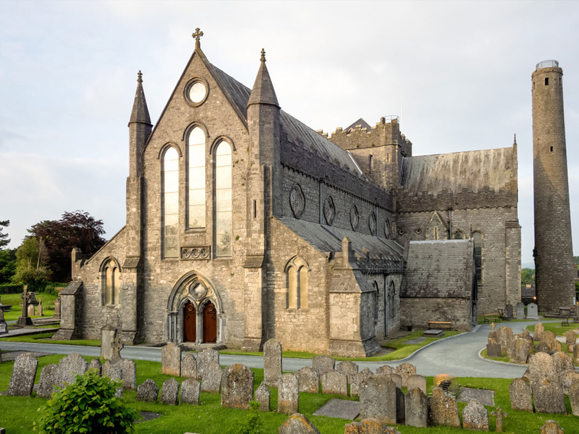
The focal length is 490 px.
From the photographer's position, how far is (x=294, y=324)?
23.4m

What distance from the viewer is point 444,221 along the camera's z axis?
43804mm

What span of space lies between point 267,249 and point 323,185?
308 inches

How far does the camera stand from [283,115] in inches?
1314

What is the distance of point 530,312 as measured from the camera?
4010 cm

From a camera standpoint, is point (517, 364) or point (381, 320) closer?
point (517, 364)

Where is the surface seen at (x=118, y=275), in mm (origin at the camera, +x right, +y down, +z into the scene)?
(-9727, 3349, 27826)

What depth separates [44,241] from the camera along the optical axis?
56.8 meters

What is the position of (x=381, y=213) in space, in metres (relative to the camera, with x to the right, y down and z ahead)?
(7.90, -0.30, 42.10)

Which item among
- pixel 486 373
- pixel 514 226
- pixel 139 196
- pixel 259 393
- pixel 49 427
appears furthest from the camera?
pixel 514 226

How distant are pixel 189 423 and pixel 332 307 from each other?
11733mm

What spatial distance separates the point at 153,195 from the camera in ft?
89.5

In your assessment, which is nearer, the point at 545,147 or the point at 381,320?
the point at 381,320

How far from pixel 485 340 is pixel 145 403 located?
20190 millimetres

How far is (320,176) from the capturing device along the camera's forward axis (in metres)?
29.6

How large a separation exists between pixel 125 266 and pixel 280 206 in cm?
918

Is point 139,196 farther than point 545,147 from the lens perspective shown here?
No

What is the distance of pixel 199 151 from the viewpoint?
26616 mm

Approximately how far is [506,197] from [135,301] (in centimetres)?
3180

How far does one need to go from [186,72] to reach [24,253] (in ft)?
125

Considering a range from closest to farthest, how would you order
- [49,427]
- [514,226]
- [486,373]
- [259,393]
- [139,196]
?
[49,427]
[259,393]
[486,373]
[139,196]
[514,226]

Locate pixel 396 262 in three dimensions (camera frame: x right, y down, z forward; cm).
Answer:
(721, 304, 3297)

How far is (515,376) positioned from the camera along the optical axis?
17506mm
